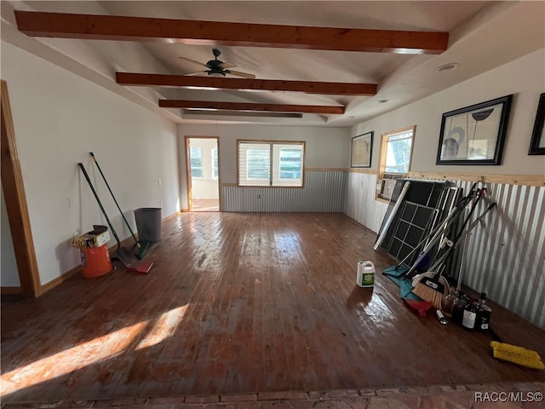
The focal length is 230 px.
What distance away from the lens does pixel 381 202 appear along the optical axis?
15.5 feet

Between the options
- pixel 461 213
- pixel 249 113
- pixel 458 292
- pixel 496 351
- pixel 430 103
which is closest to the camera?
pixel 496 351

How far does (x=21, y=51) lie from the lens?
2230mm

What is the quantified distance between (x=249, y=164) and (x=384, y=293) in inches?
203

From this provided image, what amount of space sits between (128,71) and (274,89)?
7.36 ft

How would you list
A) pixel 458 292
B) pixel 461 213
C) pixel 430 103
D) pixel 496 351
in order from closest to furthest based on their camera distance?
pixel 496 351
pixel 458 292
pixel 461 213
pixel 430 103

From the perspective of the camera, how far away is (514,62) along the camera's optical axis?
2225 mm

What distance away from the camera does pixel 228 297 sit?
2.46m

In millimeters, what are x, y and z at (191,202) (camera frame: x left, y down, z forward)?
(2428, -64, 6910)

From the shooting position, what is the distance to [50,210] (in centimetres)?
257

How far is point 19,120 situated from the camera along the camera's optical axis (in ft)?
7.30

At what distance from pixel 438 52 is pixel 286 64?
2.06 m

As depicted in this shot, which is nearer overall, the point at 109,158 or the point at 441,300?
the point at 441,300

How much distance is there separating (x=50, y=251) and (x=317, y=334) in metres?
2.98

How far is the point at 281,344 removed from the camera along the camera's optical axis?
1.83m

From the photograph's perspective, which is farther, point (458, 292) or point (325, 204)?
point (325, 204)

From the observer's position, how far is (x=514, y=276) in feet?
7.32

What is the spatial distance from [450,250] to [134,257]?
4072 millimetres

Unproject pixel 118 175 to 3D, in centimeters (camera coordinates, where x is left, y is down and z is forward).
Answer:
(254, -47, 382)

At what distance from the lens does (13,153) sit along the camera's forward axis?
86.0 inches

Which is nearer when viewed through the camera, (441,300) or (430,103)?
(441,300)

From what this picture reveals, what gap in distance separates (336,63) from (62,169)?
12.2 feet

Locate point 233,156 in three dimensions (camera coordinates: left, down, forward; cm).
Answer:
(111, -138, 666)
